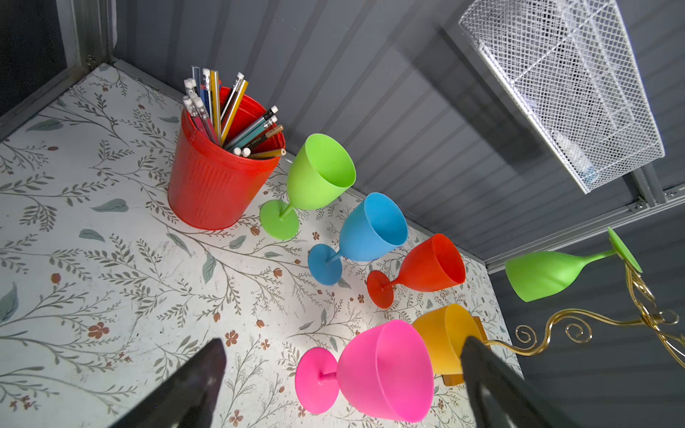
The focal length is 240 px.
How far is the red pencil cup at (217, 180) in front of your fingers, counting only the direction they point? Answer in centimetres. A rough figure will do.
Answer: 20 cm
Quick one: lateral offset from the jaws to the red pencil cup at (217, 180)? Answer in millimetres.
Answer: left by 137 mm
